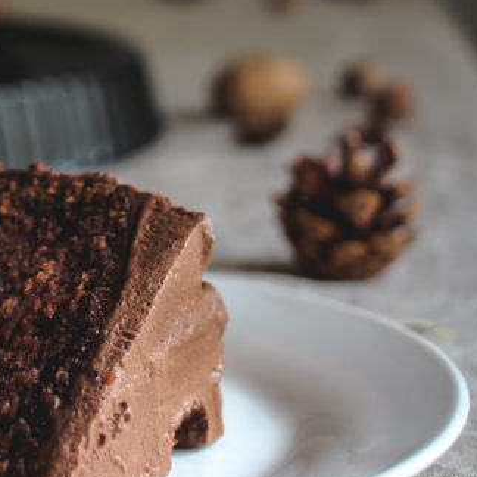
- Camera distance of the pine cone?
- 55.5 centimetres, roughly.
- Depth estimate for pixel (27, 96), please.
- 66.2 centimetres from the camera.
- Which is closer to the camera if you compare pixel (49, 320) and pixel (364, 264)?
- Closer: pixel (49, 320)
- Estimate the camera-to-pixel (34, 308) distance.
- It's roughly 41.7 centimetres from the lens.
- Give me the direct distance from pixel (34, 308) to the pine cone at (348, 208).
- approx 16.2 centimetres
